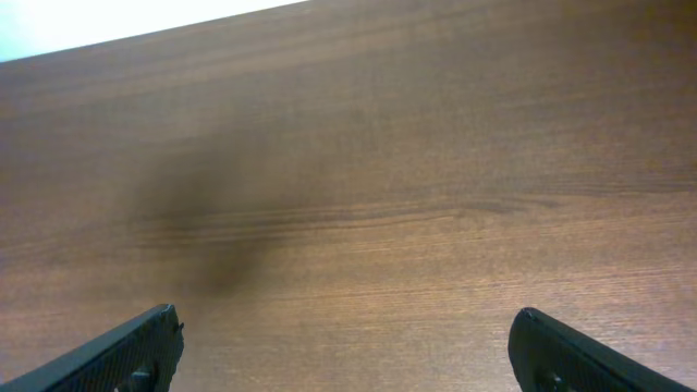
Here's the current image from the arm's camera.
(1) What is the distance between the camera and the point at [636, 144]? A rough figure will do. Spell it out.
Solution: Fifteen inches
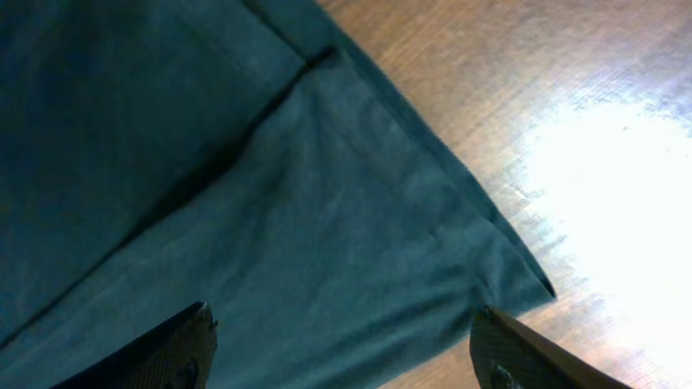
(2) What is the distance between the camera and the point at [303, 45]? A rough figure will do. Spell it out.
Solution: Seven inches
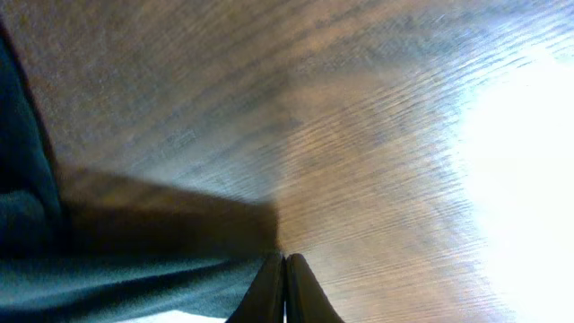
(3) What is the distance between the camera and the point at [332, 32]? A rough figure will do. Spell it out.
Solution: Three inches
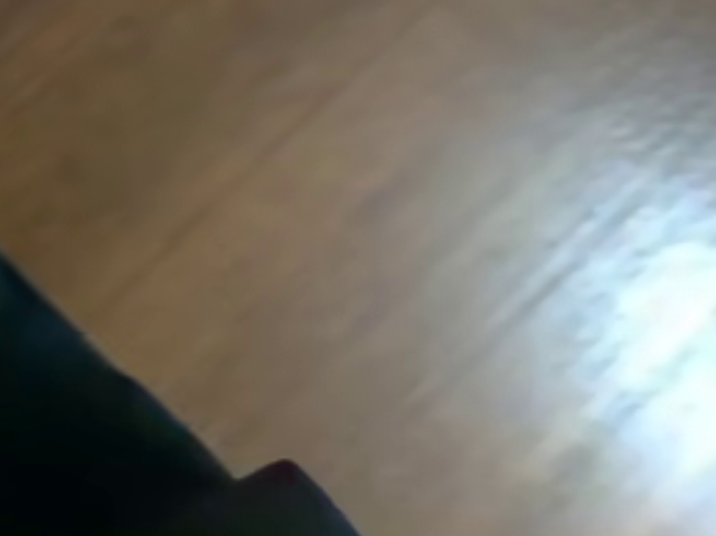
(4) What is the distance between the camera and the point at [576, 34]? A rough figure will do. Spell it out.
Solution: Nine inches
